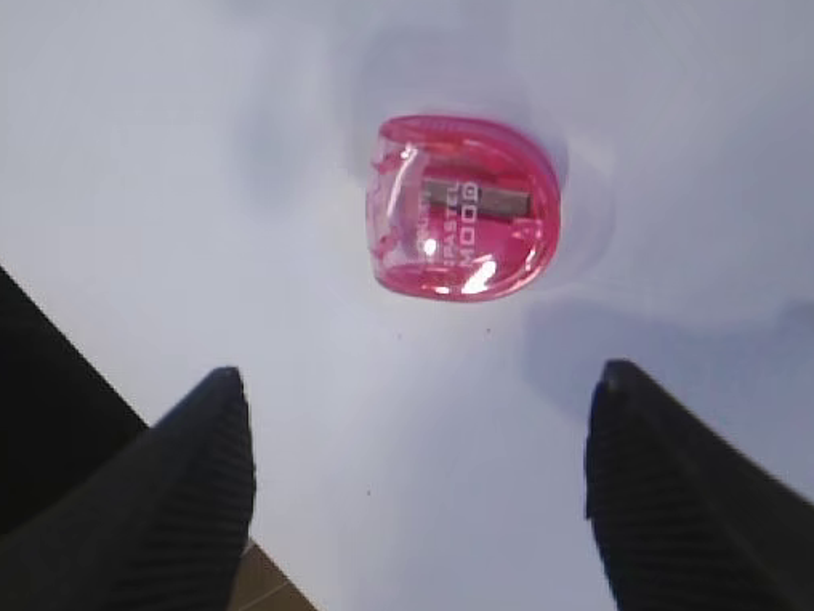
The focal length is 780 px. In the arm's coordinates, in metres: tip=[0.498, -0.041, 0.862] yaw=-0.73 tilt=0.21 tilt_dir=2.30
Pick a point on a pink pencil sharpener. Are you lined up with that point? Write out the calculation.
Pink pencil sharpener: at (462, 210)
Going straight down, the gripper lands at: (456, 256)
Offset right in the image ≈ 0.001 m
Offset up in the image ≈ 0.009 m
Image right, in the arm's axes = (cos(yaw), sin(yaw)) = (cos(-0.73), sin(-0.73)) = (0.745, -0.667)
Image up, in the arm's axes = (-sin(yaw), cos(yaw)) = (0.667, 0.745)
Move = offset right × image right + offset up × image up = 0.001 × (0.745, -0.667) + 0.009 × (0.667, 0.745) = (0.007, 0.006) m
Target = tip + move = (0.498, -0.041) + (0.007, 0.006) = (0.505, -0.035) m
Distance to move = √(0.007² + 0.006²) = 0.009 m
Lined up (within 0.02 m)? 0.009 < 0.02, so yes
